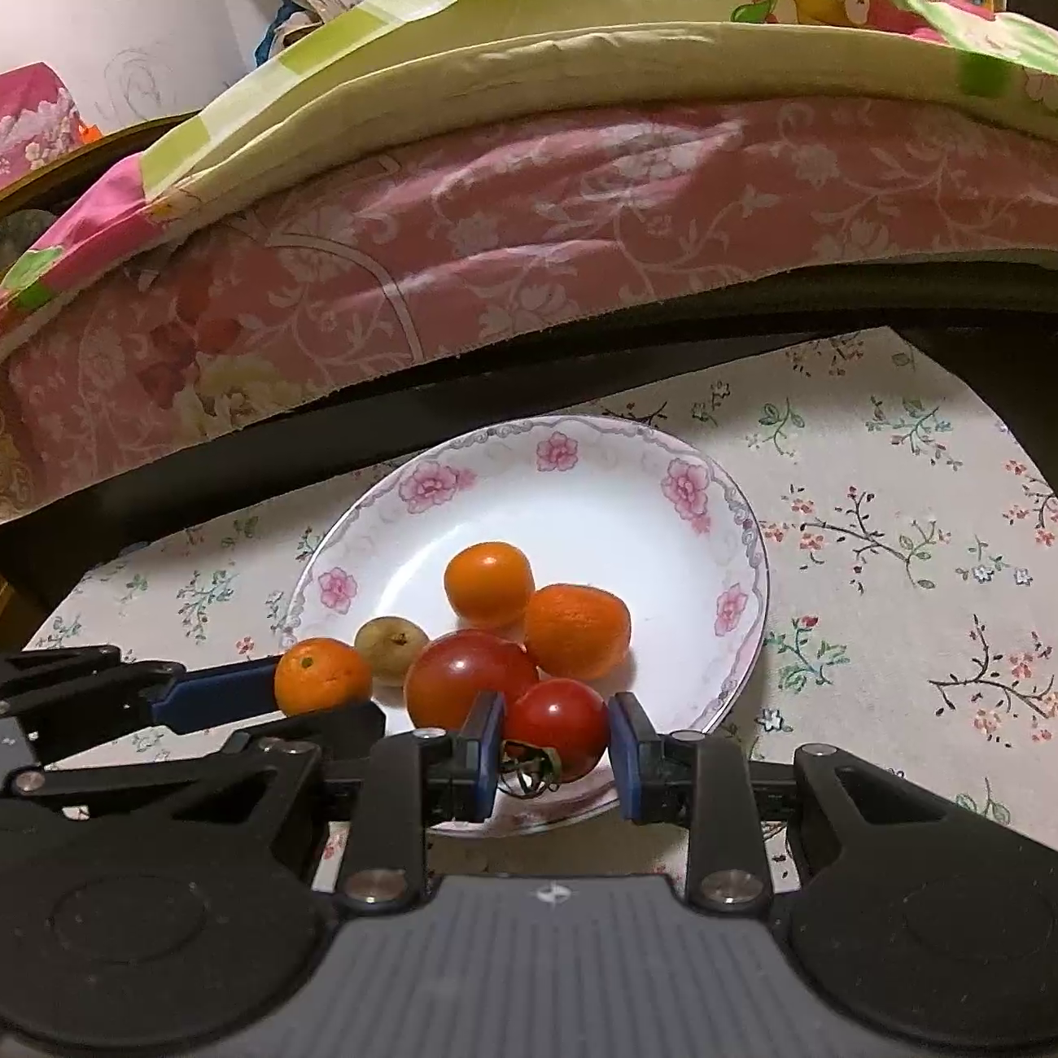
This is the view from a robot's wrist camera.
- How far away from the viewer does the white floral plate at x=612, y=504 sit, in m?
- The white floral plate at x=612, y=504 is at a depth of 0.253 meters.
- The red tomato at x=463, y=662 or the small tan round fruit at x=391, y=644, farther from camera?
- From the camera's viewpoint, the farther of the red tomato at x=463, y=662 and the small tan round fruit at x=391, y=644 is the small tan round fruit.
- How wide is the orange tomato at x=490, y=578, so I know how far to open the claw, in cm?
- The estimated width of the orange tomato at x=490, y=578 is 3.2 centimeters.
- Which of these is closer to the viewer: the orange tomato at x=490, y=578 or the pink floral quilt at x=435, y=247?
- Of the orange tomato at x=490, y=578 and the pink floral quilt at x=435, y=247, the shallower in depth is the orange tomato.
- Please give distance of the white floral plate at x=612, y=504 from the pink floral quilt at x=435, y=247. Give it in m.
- The real-world distance between the white floral plate at x=612, y=504 and the pink floral quilt at x=435, y=247 is approximately 0.143 meters.
